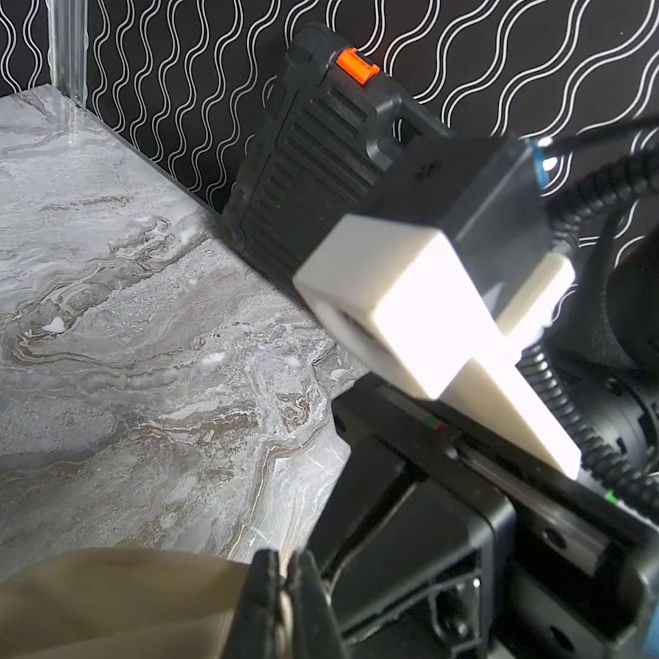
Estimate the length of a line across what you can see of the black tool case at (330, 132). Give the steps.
Physical size ≈ 27.2 cm
Edges: (232, 242), (385, 73)
Size in pixels = √((385 - 232)² + (242 - 73)²) = 228 px
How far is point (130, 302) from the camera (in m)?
0.495
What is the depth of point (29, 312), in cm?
43.6
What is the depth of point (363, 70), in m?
0.415
